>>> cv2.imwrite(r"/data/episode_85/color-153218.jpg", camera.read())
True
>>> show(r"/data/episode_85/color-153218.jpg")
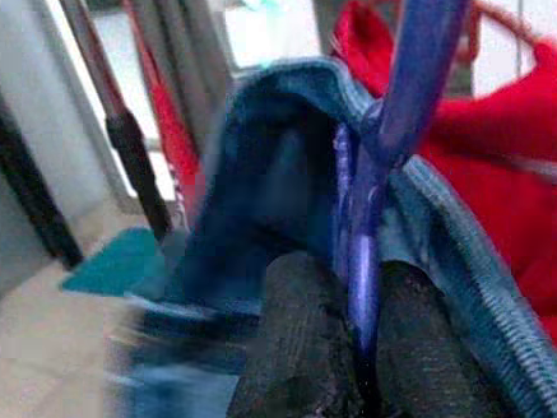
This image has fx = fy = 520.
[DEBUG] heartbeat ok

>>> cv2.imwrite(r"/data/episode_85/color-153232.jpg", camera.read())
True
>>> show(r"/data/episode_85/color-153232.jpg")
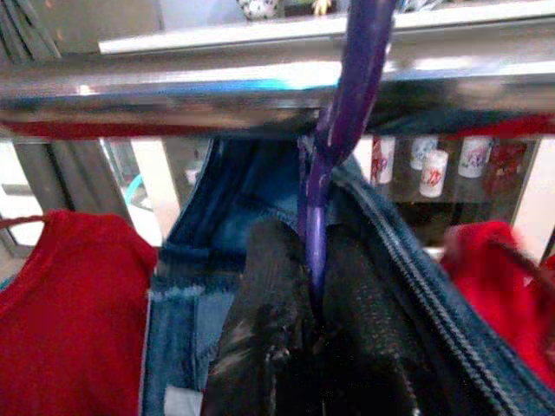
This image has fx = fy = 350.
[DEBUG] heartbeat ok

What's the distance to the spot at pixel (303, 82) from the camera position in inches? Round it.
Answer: 3
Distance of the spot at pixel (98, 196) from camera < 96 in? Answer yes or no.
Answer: yes
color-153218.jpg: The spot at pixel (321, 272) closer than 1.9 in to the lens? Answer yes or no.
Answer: no
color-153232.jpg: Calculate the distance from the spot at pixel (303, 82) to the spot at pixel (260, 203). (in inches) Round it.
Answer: 4
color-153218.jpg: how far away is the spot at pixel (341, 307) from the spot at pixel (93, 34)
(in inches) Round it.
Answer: 20
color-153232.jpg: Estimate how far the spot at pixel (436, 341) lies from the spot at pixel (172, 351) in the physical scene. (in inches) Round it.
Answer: 7
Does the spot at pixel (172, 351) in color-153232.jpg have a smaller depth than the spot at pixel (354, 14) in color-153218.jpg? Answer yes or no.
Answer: yes
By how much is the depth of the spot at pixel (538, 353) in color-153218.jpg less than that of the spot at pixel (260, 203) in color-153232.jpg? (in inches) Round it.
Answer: 4
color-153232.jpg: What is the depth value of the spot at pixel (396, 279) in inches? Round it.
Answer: 3
